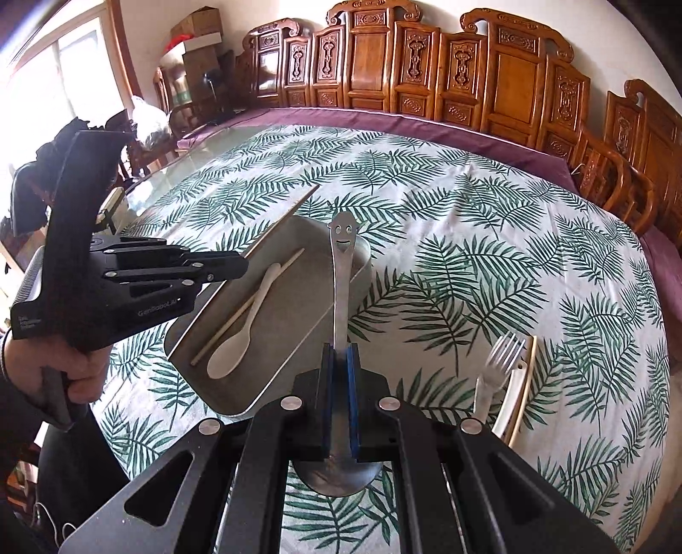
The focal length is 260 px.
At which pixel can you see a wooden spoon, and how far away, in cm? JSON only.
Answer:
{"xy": [239, 341], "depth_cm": 24.9}

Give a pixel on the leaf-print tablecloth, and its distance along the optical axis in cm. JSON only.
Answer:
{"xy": [469, 239], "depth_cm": 32.1}

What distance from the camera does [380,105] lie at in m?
1.054

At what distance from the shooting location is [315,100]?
1.199 m

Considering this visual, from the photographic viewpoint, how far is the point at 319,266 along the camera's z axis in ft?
1.013

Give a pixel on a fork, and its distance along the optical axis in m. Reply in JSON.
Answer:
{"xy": [497, 367], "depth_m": 0.213}

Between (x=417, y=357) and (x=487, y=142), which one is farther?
(x=487, y=142)

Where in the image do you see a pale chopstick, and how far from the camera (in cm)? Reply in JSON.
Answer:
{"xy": [527, 384], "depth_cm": 19.3}

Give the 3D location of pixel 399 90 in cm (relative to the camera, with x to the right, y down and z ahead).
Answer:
(28.1, -93.0, 95.4)

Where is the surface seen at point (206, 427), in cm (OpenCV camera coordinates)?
(-4.1, 4.3, 6.5)

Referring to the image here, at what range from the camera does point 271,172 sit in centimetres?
48.6

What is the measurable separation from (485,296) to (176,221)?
517mm

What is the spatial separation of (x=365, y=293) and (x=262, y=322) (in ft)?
0.370

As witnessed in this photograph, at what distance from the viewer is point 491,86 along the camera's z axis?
0.720 metres

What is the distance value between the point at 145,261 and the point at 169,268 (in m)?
0.042

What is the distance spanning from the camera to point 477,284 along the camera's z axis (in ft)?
0.903

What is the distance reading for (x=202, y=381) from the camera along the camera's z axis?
8.82 inches

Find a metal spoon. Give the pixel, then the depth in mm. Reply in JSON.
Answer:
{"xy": [341, 273], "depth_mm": 147}

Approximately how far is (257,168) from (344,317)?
49.7cm

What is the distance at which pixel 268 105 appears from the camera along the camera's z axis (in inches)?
53.59

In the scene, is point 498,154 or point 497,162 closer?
point 497,162

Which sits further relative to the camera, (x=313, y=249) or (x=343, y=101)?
(x=343, y=101)
